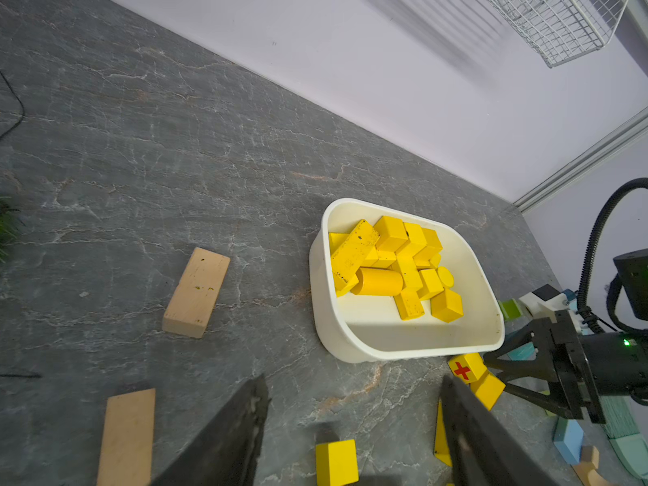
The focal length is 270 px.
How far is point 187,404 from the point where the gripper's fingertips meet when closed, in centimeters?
16.9

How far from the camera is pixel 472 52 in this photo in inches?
19.14

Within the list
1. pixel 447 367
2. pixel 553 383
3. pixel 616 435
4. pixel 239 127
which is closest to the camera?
pixel 553 383

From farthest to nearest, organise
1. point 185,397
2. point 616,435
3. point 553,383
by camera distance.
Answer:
point 616,435 > point 553,383 > point 185,397

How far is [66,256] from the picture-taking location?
8.85 inches

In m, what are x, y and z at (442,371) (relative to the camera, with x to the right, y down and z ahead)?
(0.147, 0.149, 0.329)

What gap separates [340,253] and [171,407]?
7.08 inches

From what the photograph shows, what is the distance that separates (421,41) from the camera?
47.0 cm

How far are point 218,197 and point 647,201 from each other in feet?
2.933

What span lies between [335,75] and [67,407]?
1.742ft

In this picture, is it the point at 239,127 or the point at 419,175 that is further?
the point at 419,175

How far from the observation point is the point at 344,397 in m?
0.261

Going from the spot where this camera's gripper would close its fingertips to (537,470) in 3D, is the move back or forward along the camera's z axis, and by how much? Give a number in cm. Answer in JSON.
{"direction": "back", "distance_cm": 4.0}

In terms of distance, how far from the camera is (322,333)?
26.2 centimetres

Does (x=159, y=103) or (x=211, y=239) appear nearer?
(x=211, y=239)

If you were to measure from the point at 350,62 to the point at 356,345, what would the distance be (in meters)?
0.470

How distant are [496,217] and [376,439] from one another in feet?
1.982

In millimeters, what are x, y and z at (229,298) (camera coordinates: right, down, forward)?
(-86, 47, 261)

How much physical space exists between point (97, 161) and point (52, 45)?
0.154 meters

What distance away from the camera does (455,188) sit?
2.032 ft

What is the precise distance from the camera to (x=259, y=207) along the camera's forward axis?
33.0 cm

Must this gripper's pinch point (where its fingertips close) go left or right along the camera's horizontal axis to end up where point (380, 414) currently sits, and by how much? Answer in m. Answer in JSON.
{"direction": "right", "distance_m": 0.048}

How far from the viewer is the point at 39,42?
30.9 cm

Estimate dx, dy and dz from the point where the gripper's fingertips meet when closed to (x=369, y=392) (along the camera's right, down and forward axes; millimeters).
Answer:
(39, 92, 179)

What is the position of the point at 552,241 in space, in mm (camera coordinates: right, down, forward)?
(624, -3, 692)

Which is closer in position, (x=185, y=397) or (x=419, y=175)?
(x=185, y=397)

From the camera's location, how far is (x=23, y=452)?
170 mm
